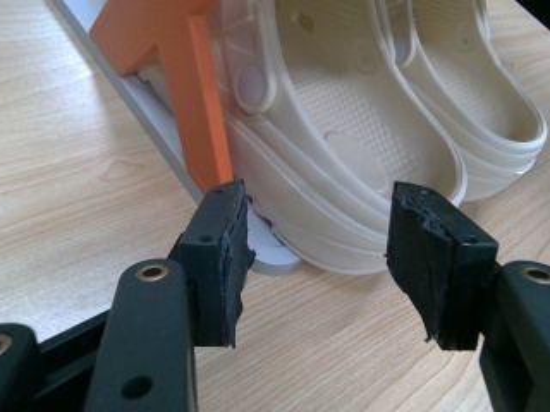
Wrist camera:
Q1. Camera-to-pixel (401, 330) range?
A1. 190 mm

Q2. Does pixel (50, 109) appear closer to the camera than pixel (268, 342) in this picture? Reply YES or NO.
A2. NO

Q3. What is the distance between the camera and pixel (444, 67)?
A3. 248 mm

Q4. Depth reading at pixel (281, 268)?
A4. 180 mm

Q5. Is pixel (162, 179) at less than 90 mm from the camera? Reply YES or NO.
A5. NO

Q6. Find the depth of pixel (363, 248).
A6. 154 mm

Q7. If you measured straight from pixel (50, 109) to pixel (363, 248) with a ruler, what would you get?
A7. 174 mm

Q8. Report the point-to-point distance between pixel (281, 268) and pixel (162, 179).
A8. 77 mm

